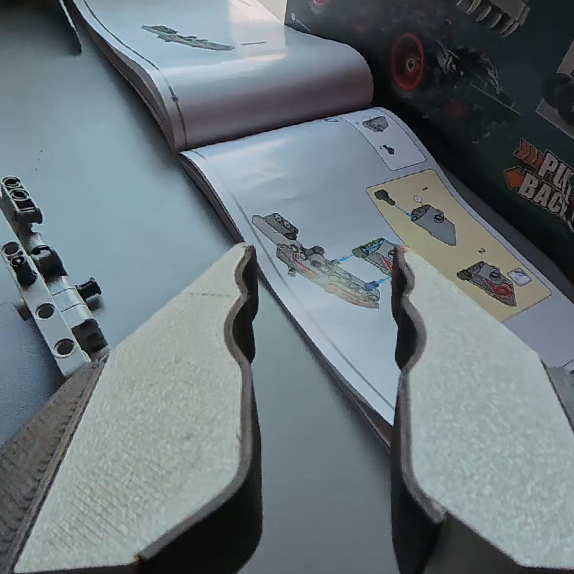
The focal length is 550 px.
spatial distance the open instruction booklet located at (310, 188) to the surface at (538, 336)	12.9 centimeters
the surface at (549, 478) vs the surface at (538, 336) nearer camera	The surface at (549, 478)
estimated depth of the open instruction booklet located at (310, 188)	27.4 centimeters
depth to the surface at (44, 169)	27.2 centimeters
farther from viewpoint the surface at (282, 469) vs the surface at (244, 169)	The surface at (244, 169)
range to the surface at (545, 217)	26.8 centimeters
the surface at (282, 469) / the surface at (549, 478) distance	12.9 centimeters
